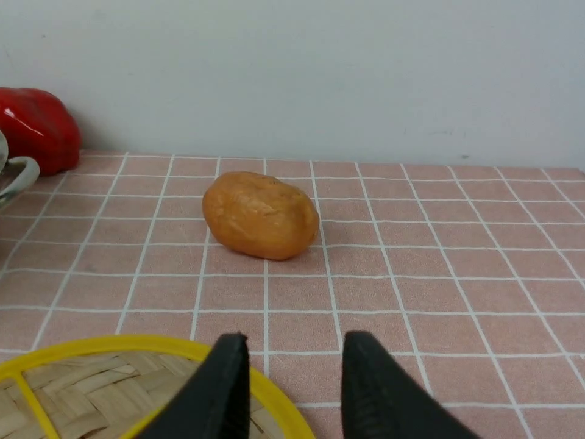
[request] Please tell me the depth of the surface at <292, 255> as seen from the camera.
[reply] 39.3 cm.
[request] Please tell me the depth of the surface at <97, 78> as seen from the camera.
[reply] 51.1 cm.
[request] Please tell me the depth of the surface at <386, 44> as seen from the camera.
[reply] 48.7 cm.
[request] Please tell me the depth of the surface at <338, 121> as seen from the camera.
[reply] 53.1 cm.
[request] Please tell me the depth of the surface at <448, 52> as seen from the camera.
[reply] 49.1 cm.
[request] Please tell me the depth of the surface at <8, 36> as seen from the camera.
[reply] 49.0 cm.
